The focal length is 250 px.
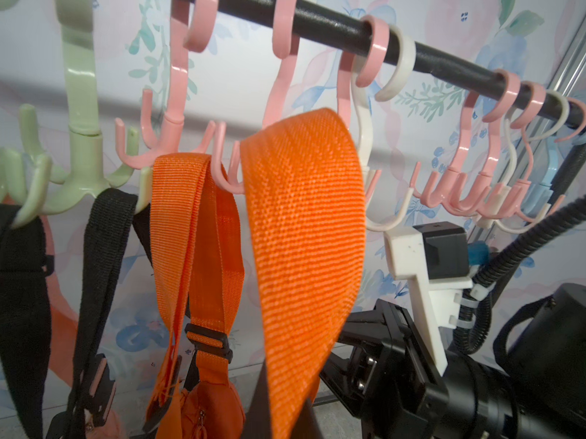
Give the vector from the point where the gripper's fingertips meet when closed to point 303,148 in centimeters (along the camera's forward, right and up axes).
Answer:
(-1.9, 0.8, 7.2)

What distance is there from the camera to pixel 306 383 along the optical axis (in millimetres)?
63

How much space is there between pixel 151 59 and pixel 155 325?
0.41 meters

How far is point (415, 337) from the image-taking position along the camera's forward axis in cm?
18.4

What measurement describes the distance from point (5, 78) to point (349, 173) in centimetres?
39.0

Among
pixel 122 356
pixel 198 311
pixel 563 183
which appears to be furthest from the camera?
pixel 122 356

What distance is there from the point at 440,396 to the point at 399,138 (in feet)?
1.47

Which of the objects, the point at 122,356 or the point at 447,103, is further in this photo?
the point at 447,103

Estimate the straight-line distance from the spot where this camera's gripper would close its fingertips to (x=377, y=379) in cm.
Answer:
11.5

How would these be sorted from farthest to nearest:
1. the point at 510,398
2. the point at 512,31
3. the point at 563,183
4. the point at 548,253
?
the point at 548,253 → the point at 512,31 → the point at 563,183 → the point at 510,398

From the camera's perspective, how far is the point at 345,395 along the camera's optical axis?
0.606ft

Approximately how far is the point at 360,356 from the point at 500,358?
0.10 m

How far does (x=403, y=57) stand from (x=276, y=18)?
0.08m

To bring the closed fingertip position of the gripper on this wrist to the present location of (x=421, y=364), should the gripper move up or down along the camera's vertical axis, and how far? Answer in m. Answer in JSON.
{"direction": "down", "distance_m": 0.037}

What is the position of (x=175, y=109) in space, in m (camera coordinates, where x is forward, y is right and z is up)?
(0.147, -0.072, 0.063)

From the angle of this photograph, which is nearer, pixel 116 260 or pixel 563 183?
pixel 116 260

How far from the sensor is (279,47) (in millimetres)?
142

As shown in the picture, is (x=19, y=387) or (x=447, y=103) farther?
(x=447, y=103)

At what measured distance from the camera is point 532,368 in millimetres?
161

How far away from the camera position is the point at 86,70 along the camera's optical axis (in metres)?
0.12

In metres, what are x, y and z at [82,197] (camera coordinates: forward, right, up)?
(0.142, -0.128, 0.013)

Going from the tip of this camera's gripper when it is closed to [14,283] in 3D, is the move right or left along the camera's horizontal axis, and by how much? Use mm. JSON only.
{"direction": "left", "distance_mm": 143}

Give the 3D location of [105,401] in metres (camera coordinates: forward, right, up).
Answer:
(0.251, -0.202, -0.183)

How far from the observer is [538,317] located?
0.17 metres

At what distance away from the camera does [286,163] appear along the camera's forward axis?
0.07 meters

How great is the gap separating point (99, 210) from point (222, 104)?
25.2cm

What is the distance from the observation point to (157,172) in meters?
0.15
